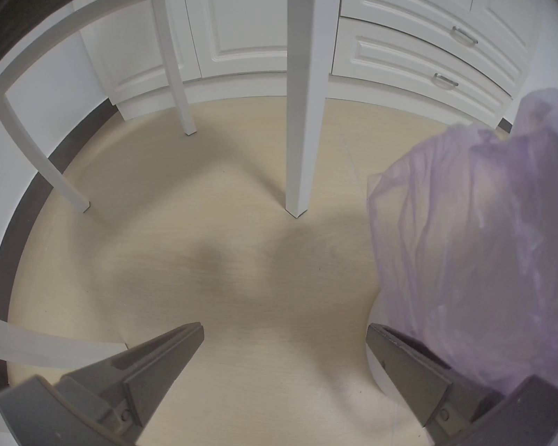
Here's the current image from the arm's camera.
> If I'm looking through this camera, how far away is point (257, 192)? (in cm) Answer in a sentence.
Its depth is about 30.2 centimeters.
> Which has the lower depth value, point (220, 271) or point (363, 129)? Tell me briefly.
Going with point (220, 271).
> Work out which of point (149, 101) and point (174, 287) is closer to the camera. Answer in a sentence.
Pretty sure it's point (174, 287).
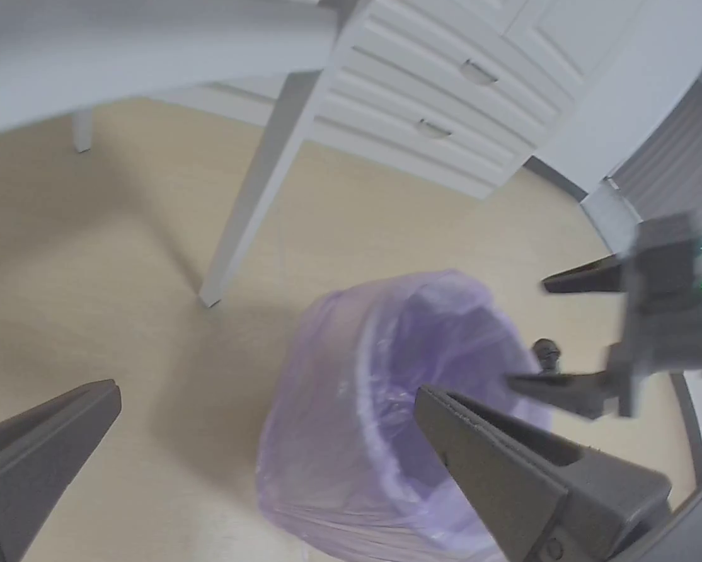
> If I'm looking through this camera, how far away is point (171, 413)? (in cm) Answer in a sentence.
Its depth is about 33.3 centimeters.
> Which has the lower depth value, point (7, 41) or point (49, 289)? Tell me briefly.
Going with point (7, 41).
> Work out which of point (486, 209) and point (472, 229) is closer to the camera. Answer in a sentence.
Pretty sure it's point (472, 229).
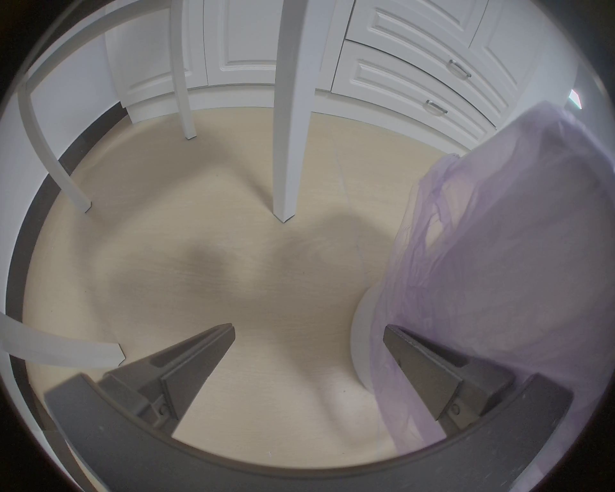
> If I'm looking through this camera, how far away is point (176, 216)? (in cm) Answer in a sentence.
Its depth is about 22.9 centimeters.
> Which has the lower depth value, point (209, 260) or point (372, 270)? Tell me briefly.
Going with point (209, 260).
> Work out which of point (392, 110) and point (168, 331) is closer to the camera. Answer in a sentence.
Pretty sure it's point (168, 331).
